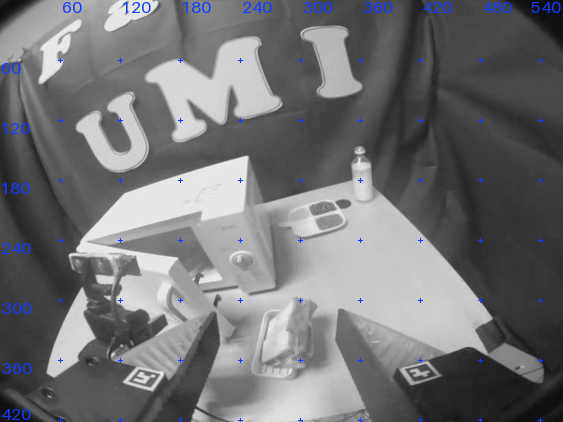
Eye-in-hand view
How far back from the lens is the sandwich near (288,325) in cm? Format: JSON {"answer_cm": 30.6}
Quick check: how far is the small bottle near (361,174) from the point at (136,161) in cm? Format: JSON {"answer_cm": 75.7}
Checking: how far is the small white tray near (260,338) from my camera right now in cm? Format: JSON {"answer_cm": 37.0}
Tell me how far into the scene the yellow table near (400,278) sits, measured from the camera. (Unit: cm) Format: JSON {"answer_cm": 44.9}
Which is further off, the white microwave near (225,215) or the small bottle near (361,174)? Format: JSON {"answer": "small bottle"}
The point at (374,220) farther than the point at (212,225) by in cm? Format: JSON {"answer_cm": 25.5}
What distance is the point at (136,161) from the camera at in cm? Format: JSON {"answer_cm": 72.1}
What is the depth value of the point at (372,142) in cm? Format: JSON {"answer_cm": 78.9}
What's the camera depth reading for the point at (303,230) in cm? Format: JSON {"answer_cm": 67.5}
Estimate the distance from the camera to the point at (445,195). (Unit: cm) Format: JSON {"answer_cm": 88.1}
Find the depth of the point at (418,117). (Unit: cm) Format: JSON {"answer_cm": 74.8}
